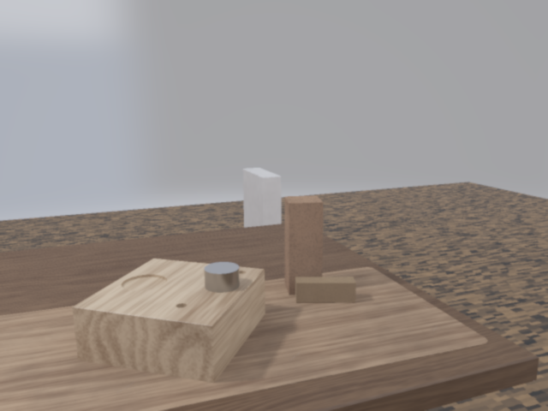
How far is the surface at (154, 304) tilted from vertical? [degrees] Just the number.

90

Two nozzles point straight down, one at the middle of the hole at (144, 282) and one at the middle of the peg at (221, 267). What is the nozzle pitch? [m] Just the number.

0.089

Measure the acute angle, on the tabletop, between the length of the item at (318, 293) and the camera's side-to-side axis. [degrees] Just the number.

0

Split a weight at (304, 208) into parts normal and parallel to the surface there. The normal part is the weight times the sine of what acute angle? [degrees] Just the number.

0

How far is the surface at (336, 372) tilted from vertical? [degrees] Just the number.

86

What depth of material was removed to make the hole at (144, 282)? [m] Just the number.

0.003

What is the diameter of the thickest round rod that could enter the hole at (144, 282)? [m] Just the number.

0.050

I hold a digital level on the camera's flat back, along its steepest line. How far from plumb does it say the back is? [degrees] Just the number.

12

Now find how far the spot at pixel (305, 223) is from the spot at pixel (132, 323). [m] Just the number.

0.258

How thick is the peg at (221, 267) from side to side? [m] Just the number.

0.038

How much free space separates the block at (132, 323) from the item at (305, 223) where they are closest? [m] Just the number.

0.064

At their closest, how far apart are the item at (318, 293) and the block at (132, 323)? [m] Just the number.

0.049

